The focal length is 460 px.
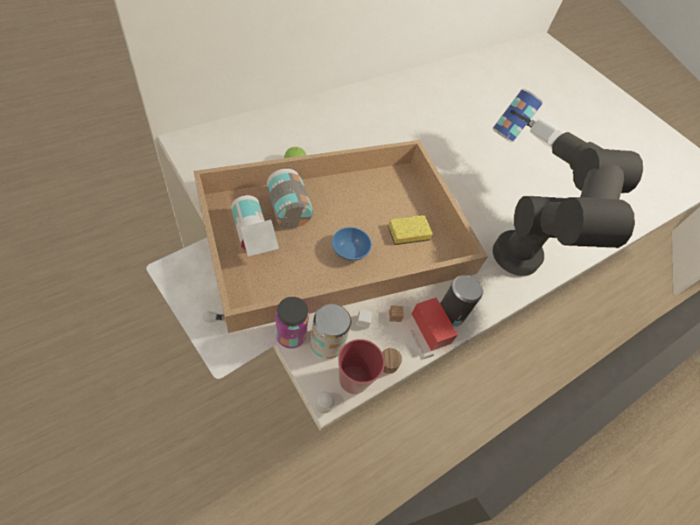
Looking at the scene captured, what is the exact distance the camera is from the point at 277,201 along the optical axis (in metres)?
1.081

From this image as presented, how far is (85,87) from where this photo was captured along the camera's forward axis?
7.553 feet

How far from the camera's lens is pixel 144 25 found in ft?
3.345

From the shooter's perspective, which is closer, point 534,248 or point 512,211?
point 534,248

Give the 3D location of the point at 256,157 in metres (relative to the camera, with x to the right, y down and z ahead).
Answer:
(-0.253, -0.286, 1.256)

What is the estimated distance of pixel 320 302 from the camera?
98.4 cm

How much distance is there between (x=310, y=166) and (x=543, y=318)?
122.9cm

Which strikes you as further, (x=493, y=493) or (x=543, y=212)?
(x=543, y=212)

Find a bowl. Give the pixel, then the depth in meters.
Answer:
(352, 243), 1.126 meters

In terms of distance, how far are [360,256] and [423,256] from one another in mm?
160

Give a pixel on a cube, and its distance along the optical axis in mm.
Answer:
(364, 318), 992 mm

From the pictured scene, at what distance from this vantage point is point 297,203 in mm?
1063

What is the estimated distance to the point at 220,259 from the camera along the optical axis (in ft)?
3.465

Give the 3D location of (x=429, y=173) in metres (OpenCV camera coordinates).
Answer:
(0.210, -0.236, 1.231)

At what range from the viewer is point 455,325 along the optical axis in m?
1.032

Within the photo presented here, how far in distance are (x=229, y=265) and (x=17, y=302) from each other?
1.084 meters

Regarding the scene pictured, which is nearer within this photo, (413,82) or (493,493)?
(493,493)

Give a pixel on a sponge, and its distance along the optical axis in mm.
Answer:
[409, 230], 1142 mm

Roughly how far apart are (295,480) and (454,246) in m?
0.879

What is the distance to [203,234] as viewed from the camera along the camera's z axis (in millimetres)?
1670
